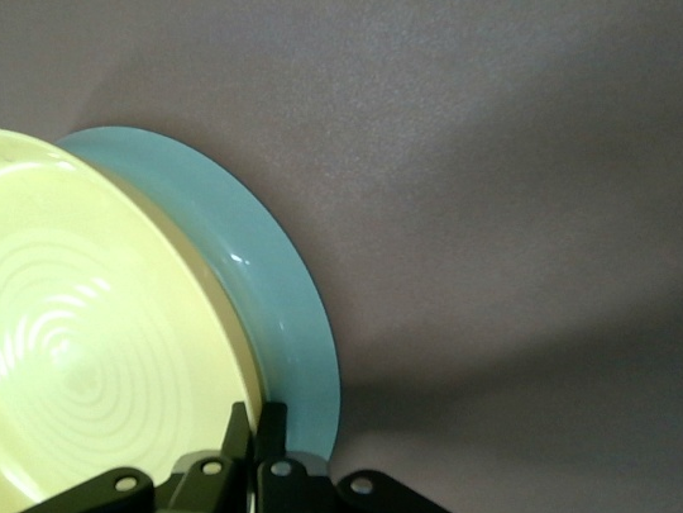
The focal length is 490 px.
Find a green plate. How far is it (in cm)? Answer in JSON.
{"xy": [286, 290], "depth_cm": 15.6}
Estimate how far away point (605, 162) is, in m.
0.119
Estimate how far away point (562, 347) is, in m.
0.134
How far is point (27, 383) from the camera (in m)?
0.202
